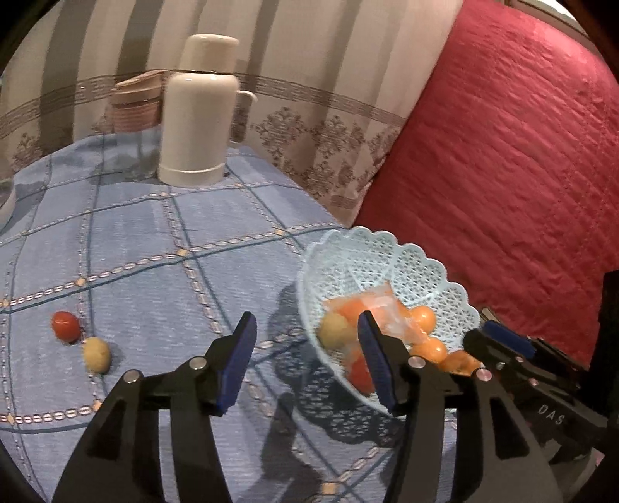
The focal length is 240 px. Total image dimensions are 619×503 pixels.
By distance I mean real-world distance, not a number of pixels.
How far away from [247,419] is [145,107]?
390mm

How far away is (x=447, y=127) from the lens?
77.2cm

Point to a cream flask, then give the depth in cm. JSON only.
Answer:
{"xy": [197, 112], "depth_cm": 26.5}

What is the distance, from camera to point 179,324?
17.7 centimetres

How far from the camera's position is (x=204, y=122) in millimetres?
280

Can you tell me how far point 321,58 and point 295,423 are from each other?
0.773 m

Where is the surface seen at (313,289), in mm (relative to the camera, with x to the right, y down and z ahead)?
(6, 31, 217)

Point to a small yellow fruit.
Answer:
[97,354]

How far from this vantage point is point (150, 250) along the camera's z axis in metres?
0.219

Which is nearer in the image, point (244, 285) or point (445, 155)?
point (244, 285)

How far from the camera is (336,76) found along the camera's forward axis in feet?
1.835

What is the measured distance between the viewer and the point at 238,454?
116mm

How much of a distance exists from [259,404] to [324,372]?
64mm

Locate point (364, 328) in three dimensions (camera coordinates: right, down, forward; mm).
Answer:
(28, 36, 111)

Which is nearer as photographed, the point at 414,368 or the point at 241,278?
the point at 414,368

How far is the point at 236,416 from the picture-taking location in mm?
138

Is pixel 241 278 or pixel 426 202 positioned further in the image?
pixel 426 202

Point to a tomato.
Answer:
(66, 326)

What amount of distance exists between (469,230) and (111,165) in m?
1.104

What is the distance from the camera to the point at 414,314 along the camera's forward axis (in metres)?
0.230
